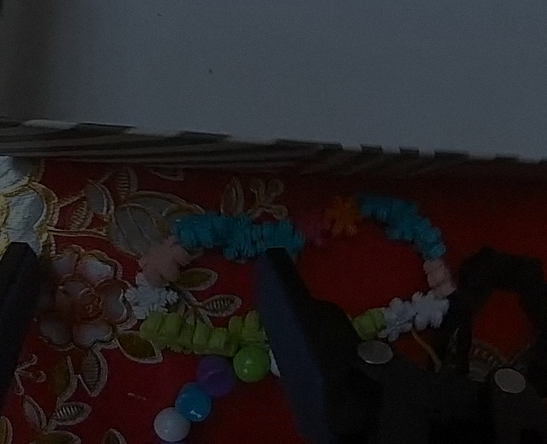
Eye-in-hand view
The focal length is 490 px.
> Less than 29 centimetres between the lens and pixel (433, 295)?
yes
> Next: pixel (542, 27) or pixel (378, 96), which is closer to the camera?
pixel (378, 96)
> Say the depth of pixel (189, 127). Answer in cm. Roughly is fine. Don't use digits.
thirteen centimetres
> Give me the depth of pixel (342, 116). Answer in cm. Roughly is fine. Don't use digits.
fifteen centimetres
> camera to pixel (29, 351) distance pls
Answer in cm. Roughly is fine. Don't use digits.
twelve centimetres
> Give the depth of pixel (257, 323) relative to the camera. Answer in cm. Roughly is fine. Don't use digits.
thirteen centimetres
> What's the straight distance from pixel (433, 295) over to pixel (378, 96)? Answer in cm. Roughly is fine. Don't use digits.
seven centimetres
